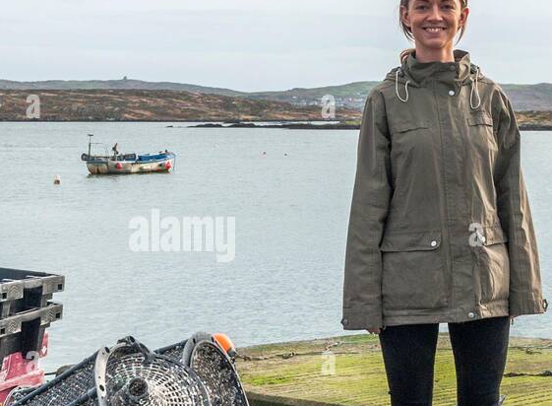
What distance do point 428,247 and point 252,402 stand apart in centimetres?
412

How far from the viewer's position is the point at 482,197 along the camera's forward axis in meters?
4.00

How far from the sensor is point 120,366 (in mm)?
4471

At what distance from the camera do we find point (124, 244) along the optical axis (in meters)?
32.8

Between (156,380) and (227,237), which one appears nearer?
(156,380)

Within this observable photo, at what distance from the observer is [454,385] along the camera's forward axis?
322 inches

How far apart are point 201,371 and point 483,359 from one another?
1.36 metres

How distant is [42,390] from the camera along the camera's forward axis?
4.64 meters

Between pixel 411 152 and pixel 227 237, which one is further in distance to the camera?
pixel 227 237

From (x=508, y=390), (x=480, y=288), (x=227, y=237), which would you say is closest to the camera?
(x=480, y=288)

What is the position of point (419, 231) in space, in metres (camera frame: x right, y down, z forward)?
(0.46, 0.09, 3.95)

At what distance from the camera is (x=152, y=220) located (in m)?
41.6

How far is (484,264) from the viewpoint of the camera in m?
3.93

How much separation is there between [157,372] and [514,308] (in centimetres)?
135

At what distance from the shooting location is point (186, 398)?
451 cm

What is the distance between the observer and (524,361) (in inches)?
378

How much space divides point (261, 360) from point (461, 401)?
6.18 m

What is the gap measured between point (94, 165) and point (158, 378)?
64.8 meters

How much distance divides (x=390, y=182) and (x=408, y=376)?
634mm

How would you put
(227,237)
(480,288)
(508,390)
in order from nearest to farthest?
1. (480,288)
2. (508,390)
3. (227,237)

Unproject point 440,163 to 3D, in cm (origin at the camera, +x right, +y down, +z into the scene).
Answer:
(52, -13, 396)

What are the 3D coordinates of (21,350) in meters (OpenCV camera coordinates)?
(-1.65, 0.95, 7.78)
